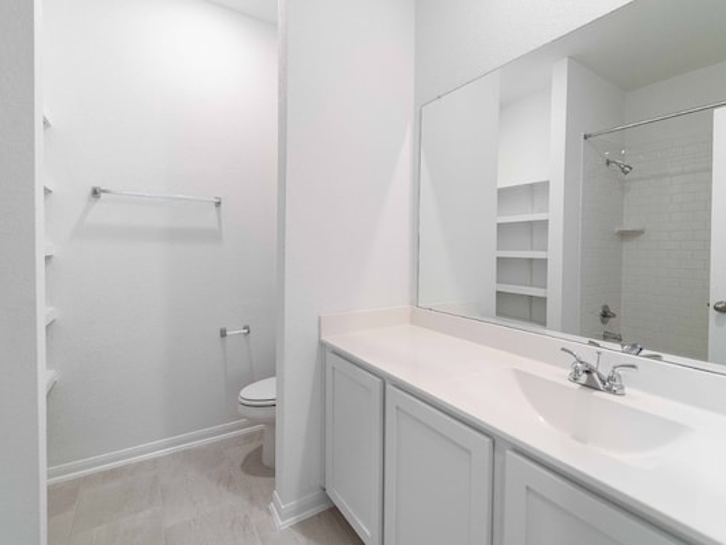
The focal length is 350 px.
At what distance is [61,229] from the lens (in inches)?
70.1

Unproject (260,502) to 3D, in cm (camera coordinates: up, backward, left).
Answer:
(-108, -163, 48)

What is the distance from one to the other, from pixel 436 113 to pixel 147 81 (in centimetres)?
160

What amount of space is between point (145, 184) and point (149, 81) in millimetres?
572

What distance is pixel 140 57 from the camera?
193 cm

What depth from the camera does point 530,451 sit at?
688 mm

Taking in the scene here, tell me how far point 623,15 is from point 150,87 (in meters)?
2.19

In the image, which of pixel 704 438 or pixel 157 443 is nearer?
pixel 704 438

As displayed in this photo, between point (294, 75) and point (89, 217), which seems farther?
point (89, 217)

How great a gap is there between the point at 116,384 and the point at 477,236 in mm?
2069

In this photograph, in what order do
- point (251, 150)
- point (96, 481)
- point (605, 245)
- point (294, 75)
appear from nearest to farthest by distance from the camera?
point (605, 245)
point (294, 75)
point (96, 481)
point (251, 150)

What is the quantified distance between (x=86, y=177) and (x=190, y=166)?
501 millimetres

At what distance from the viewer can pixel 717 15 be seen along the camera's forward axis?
883mm

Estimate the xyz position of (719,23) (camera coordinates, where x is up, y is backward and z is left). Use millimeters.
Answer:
(646, -882, -929)

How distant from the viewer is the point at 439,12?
5.36ft

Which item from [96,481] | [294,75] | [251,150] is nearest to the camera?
[294,75]

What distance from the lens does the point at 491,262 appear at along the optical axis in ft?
5.02

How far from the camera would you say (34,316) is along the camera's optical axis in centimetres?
70

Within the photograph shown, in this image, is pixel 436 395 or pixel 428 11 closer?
pixel 436 395

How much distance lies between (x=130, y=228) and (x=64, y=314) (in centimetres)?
53

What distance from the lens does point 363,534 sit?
1233 millimetres

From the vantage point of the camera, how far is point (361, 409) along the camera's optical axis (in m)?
1.26

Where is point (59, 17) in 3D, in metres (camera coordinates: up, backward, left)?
(1.24, -1.71, 1.48)
